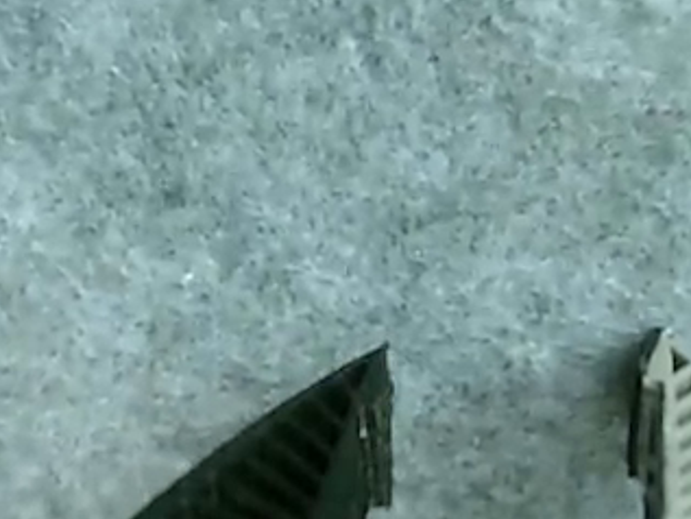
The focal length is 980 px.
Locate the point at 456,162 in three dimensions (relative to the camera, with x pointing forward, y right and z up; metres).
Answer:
(0.152, 0.017, 0.015)

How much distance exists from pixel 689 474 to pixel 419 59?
3.03 inches

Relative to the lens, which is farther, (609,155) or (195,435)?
(195,435)

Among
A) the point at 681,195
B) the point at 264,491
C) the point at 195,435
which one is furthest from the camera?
the point at 195,435

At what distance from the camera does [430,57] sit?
14.9cm

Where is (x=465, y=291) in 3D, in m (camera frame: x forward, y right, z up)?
(0.156, 0.019, -0.005)

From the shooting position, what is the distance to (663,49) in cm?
14.2

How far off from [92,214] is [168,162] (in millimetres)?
16

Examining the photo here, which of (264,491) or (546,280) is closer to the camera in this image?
(264,491)

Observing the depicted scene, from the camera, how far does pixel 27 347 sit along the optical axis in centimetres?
17.2

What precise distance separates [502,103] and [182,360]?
68 millimetres

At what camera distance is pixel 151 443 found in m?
0.172

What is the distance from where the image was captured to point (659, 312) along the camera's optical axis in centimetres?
15.0

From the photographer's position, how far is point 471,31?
0.482ft

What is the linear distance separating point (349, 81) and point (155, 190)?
36mm

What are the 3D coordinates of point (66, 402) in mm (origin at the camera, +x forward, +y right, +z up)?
(173, -47, -24)

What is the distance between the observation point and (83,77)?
0.160m

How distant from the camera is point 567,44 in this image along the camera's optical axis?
0.145 metres

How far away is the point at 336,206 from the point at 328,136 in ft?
0.037

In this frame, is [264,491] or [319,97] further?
[319,97]

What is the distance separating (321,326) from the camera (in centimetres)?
16.2

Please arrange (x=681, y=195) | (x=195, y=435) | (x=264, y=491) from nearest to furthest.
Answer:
(x=264, y=491)
(x=681, y=195)
(x=195, y=435)

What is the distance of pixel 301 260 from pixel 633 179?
0.177 feet
